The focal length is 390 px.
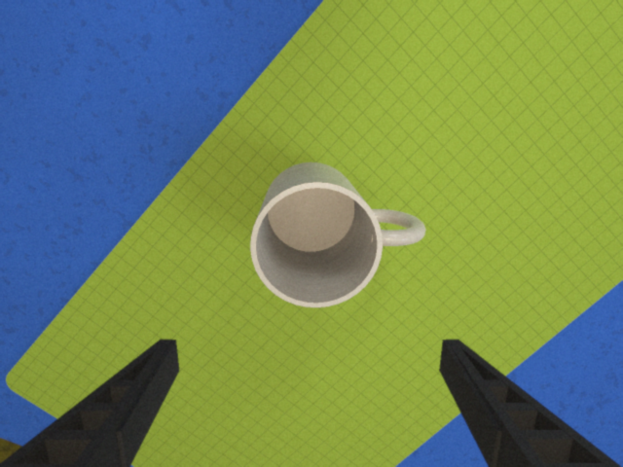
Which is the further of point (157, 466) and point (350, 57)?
point (157, 466)

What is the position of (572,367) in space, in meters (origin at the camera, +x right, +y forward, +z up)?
(0.247, 0.371, -0.127)

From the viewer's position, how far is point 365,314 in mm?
344

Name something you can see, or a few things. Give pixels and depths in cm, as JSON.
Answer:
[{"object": "mug", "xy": [322, 236], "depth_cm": 31.7}]

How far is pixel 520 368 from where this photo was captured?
36.9cm

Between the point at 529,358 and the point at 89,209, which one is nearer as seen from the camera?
the point at 89,209

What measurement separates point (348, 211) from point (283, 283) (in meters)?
0.096

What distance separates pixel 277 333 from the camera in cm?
34.6

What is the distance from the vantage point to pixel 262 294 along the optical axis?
0.334 meters

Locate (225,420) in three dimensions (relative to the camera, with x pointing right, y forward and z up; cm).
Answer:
(-8.1, 37.1, -17.7)

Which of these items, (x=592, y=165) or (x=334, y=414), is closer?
(x=592, y=165)

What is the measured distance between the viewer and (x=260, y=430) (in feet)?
1.231

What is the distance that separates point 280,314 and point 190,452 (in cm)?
17.3

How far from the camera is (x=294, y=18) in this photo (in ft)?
0.909

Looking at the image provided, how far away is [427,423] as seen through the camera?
14.96 inches

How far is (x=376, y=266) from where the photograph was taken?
0.227 m

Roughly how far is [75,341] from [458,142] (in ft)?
1.184

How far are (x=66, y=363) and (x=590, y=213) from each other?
0.467 m
